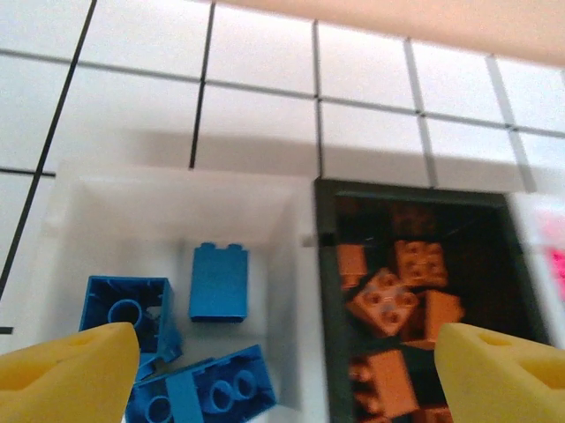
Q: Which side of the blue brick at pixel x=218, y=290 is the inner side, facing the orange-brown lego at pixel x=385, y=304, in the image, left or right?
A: right
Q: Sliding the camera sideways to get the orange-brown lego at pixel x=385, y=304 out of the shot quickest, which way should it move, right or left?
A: left
